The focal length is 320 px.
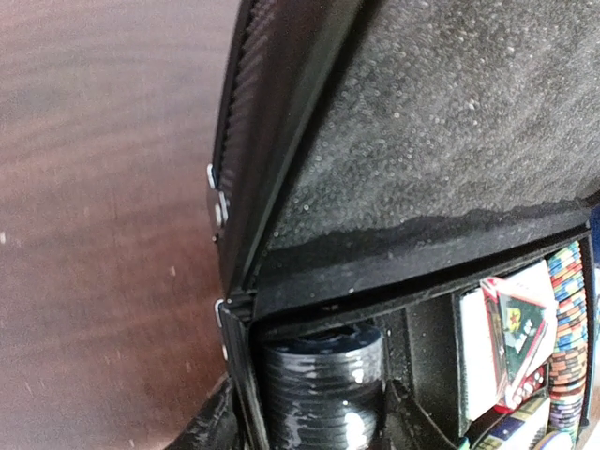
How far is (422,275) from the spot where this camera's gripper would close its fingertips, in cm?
5.4

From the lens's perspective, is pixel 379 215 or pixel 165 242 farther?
pixel 165 242

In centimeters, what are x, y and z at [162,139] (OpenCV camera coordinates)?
(-5.5, -3.6, 10.8)

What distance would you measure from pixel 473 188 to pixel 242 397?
9.6cm

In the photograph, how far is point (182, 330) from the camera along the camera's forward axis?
10.3 cm

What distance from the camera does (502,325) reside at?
127 millimetres

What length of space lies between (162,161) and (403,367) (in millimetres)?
134

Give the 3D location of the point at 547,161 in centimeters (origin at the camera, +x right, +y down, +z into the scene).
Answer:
(9.6, -2.9, 9.9)

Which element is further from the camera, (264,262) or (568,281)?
(568,281)

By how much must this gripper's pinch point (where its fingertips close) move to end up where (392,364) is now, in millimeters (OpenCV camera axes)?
(37, 5, 36)

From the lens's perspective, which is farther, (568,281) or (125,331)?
(568,281)

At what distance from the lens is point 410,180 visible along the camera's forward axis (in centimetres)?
7.6

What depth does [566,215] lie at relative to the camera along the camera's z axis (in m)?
0.161

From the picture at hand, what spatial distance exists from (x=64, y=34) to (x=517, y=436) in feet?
1.051

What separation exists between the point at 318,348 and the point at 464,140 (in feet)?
0.215

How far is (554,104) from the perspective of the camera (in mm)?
66

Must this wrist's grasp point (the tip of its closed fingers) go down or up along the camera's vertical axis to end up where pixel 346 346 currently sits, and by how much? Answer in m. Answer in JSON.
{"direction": "up", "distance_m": 0.023}

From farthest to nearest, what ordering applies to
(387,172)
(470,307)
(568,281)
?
1. (568,281)
2. (470,307)
3. (387,172)

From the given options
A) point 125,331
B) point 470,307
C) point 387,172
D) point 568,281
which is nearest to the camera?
point 387,172

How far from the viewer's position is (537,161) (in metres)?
0.095

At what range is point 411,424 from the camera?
0.065 metres

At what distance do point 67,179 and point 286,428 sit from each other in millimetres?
112

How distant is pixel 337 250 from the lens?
8.5cm

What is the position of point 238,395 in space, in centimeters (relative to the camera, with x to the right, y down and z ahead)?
(-2.0, 4.6, 8.2)

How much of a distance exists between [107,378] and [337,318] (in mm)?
84

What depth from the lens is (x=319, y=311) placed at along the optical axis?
8.5 centimetres

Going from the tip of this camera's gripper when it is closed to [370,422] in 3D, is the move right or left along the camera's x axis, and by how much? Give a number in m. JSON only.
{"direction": "right", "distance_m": 0.017}
